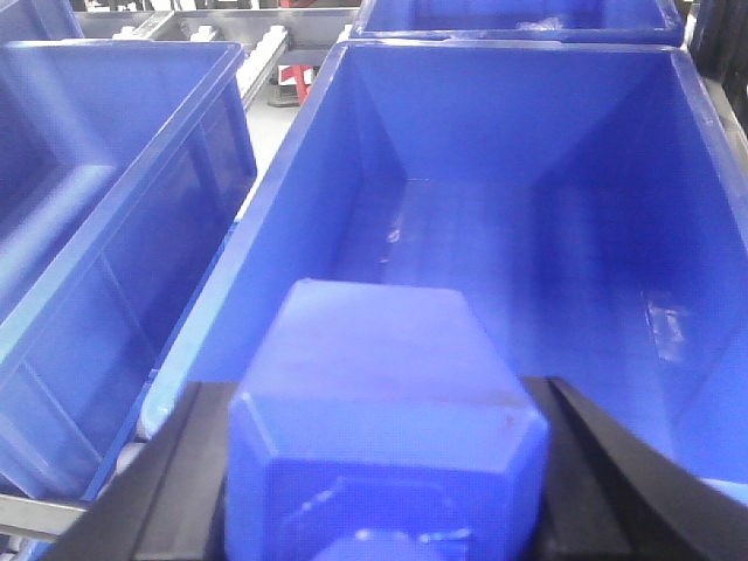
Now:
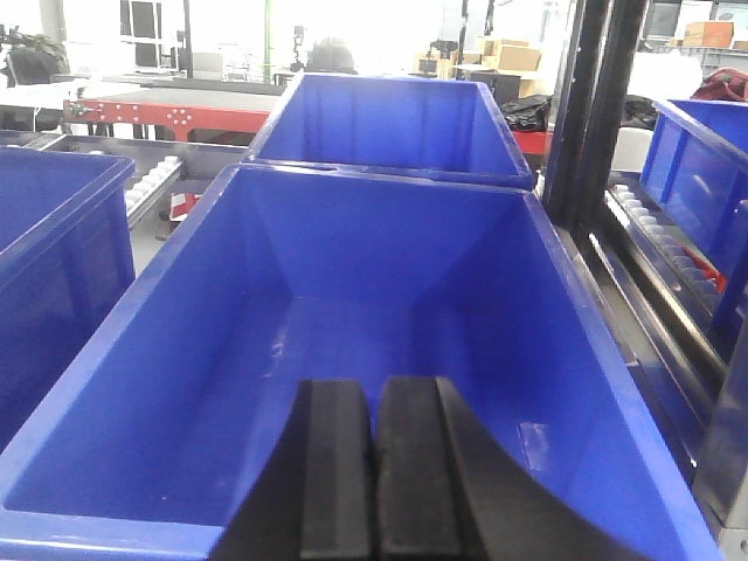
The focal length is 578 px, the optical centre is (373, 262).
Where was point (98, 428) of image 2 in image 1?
[243, 327]
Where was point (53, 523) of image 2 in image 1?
hidden
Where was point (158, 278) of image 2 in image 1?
[281, 179]
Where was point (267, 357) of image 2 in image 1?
[385, 242]
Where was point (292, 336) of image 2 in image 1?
[409, 220]
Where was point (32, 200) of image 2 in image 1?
[155, 93]
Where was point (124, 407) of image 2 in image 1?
[263, 305]
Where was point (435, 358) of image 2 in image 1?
[558, 240]
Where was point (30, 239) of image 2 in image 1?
[161, 141]
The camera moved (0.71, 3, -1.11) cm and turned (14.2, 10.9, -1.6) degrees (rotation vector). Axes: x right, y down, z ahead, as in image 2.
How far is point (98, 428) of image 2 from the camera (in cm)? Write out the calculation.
Same point in image 1: (243, 327)
Lens distortion: small
With the camera's turn undone = (243, 327) rotated by (-14.2, -10.9, 1.6) degrees = (103, 484)
Parallax in y = 484 - 428 = 56 px
Pixels from centre = 484 - 262 = 222 px
Depth = (focal length * move down - pixels from centre * move ahead) / parallax = (578 * 3 - 222 * (-1.11)) / 56 = (1734 - (-246.42)) / 56 = 1980.42 / 56 = 35.4 cm
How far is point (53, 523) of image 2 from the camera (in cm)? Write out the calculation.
Same point in image 1: hidden, so can't triangulate
Depth by eye: about 25.8 cm
